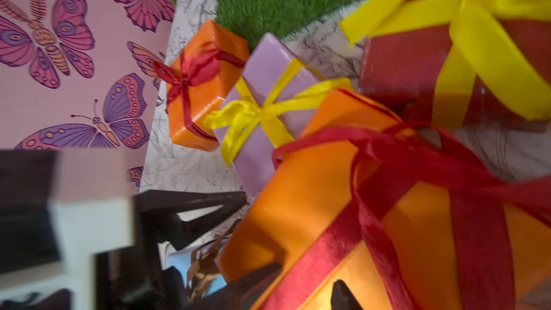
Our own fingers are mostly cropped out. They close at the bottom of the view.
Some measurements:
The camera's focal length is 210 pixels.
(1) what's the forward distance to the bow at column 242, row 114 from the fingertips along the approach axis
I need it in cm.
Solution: 16.9cm
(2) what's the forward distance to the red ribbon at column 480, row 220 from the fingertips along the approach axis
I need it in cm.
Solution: 1.9cm
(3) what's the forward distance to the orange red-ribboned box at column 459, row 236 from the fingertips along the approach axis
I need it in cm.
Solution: 1.8cm
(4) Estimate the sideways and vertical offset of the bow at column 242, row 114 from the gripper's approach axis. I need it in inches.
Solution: 1.9in to the left; 1.4in up
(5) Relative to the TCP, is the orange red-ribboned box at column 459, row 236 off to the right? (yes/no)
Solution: yes
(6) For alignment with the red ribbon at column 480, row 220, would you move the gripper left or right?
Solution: right
